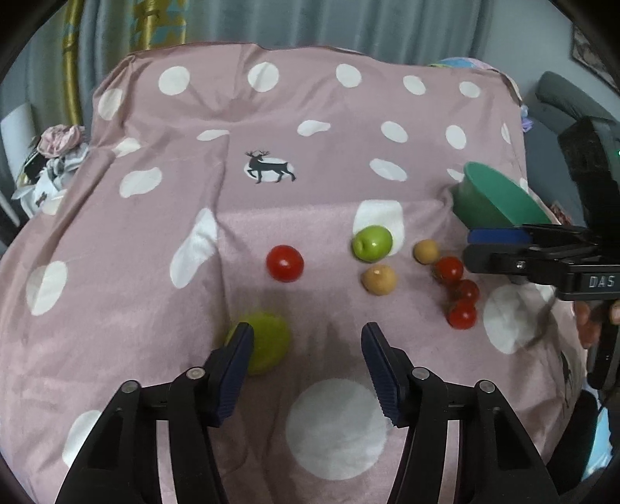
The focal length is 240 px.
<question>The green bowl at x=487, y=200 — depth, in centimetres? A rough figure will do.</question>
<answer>21 cm.</answer>
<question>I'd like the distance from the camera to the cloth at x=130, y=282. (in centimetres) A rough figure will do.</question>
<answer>17 cm.</answer>
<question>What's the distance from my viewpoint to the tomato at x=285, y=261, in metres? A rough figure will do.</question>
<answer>0.18 m.</answer>
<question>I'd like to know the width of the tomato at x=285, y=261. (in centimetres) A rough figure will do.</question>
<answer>3 cm.</answer>
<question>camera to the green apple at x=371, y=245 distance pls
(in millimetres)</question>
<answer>206 mm.</answer>
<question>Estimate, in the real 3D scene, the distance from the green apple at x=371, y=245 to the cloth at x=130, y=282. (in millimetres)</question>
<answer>219 mm.</answer>
